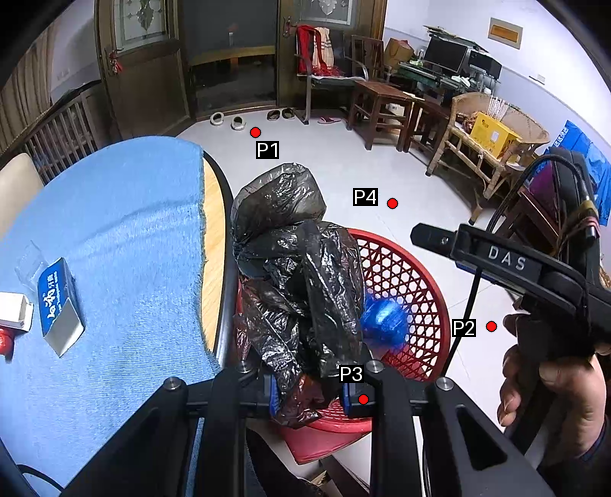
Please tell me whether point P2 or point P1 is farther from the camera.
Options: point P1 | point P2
point P1
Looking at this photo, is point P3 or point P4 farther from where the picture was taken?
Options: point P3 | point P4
point P4
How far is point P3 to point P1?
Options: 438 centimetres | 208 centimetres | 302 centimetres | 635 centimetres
208 centimetres
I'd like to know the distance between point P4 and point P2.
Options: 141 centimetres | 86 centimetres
86 centimetres
